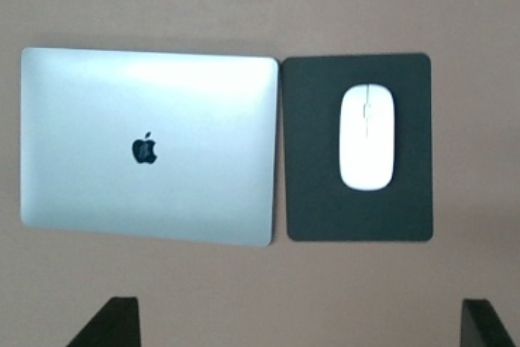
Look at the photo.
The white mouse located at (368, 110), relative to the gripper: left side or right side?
right
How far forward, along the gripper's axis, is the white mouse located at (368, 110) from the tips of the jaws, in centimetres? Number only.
42.9
